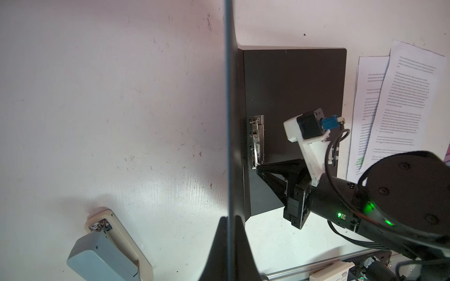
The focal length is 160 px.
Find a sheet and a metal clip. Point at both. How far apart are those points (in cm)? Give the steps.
Sheet: at (391, 141), depth ≈ 42.1 cm
Metal clip: at (256, 120), depth ≈ 29.8 cm
Gap in the image plane ≈ 38.7 cm
Depth gap = 42.1 - 29.8 = 12.3 cm
Distance = sqrt(gap in the image plane^2 + depth gap^2) = sqrt(38.7^2 + 12.3^2) = 40.6 cm
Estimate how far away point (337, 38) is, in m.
0.314
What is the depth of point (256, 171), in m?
0.314
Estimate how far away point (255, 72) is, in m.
0.280
